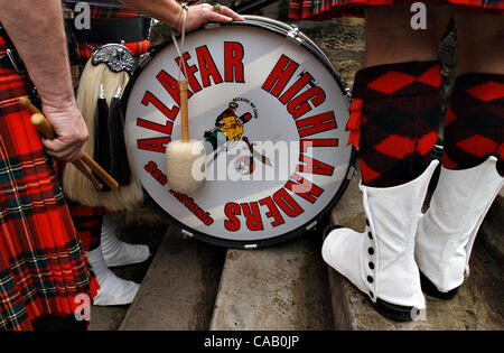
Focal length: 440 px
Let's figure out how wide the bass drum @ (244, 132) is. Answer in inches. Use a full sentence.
The width across the bass drum @ (244, 132) works out to 23.3 inches.
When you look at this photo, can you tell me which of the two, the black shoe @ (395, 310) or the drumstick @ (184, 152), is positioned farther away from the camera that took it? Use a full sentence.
For the black shoe @ (395, 310) versus the drumstick @ (184, 152), the deeper object is the drumstick.
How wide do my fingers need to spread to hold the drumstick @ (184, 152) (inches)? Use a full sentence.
A grasp on the drumstick @ (184, 152) requires a jaw opening of about 3.7 inches.
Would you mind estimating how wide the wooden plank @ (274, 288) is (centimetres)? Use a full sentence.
The physical width of the wooden plank @ (274, 288) comes out to 28.0 centimetres.
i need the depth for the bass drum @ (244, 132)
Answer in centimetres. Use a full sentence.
Measured from the camera, the bass drum @ (244, 132) is 112.0 centimetres away.
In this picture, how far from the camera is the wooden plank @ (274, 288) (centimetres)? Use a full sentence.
Relative to the camera, the wooden plank @ (274, 288) sits at a depth of 109.0 centimetres.
